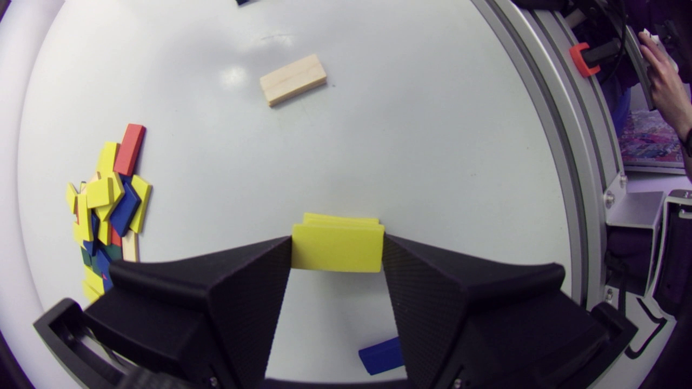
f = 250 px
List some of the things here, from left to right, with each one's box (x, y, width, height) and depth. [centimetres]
red block: [113, 124, 32, 52], 14.3 cm
blue block: [358, 337, 46, 38], 12.7 cm

